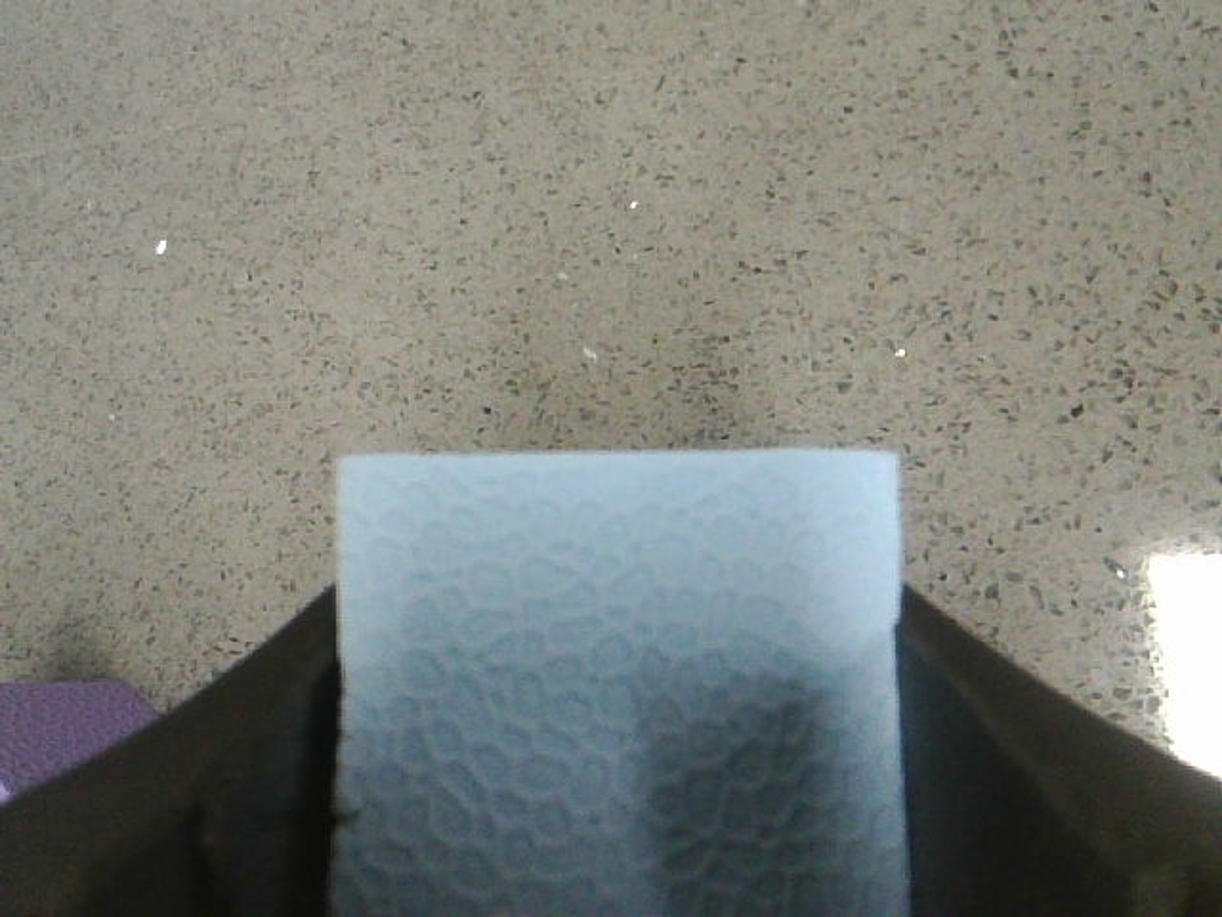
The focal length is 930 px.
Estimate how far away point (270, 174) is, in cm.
29.9
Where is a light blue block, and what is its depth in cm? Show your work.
Position in the image: (617, 658)
Endpoints: (344, 683), (894, 683)
Apparent span = 894 − 344 = 550 px
Real span ≈ 5.4 cm
Distance = focal length × real span ÷ apparent span = 930 × 5.4 ÷ 550 = 9.1 cm
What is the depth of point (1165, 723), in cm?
18.8
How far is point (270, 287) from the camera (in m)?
0.287
